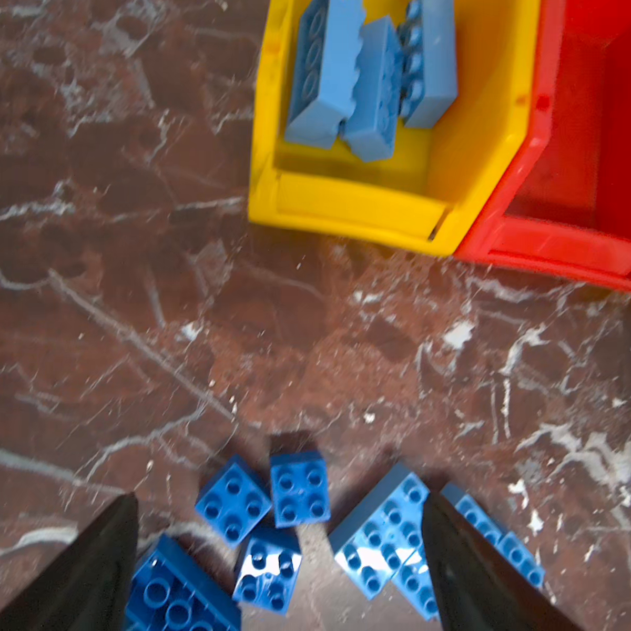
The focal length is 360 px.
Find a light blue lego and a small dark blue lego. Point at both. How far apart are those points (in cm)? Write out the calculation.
Light blue lego: at (426, 31), depth ≈ 20.3 cm
Small dark blue lego: at (299, 489), depth ≈ 20.1 cm
Difference across the image ≈ 25.5 cm
Depth difference = 20.3 − 20.1 = 0.2 cm
Straight-line distance = √(difference across the image² + depth difference²) = √(25.5² + 0.2²) = 25.5 cm
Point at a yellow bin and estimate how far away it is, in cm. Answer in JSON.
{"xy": [408, 200], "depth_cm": 18.8}
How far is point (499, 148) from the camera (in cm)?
16.3
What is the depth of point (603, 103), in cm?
24.7
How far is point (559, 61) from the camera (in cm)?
24.7
